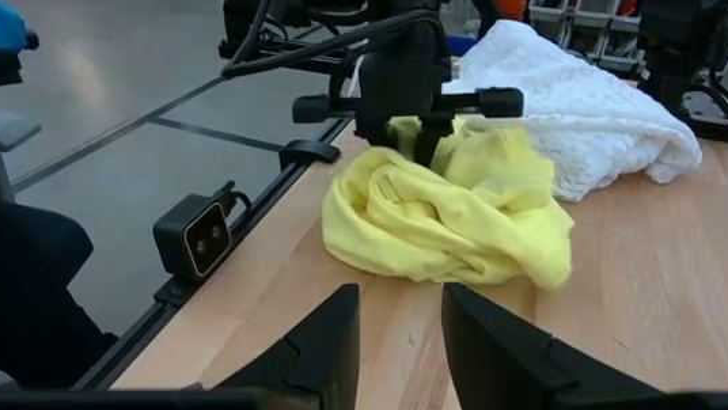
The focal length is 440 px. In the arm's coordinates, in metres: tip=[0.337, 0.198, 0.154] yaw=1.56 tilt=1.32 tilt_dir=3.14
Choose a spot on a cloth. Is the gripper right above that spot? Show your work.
Cloth: pixel (450, 236)
Going straight down, the gripper lands: below the picture
Offset right in the picture ≈ 0.054 m
Offset up in the picture ≈ 0.173 m
Picture right, in the arm's axes = (cos(yaw), sin(yaw)) = (cos(1.56), sin(1.56)) = (0.011, 1.000)
Picture up, in the arm's axes = (-sin(yaw), cos(yaw)) = (-1.000, 0.011)
Move = offset right × picture right + offset up × picture up = 0.054 × (0.011, 1.000) + 0.173 × (-1.000, 0.011) = (-0.172, 0.056) m
Target = tip + move = (0.337, 0.198) + (-0.172, 0.056) = (0.165, 0.254) m
Distance to move = √((-0.172)² + 0.056²) = 0.181 m
Lined up (within 0.02 m)? 0.181 ≥ 0.02, so no
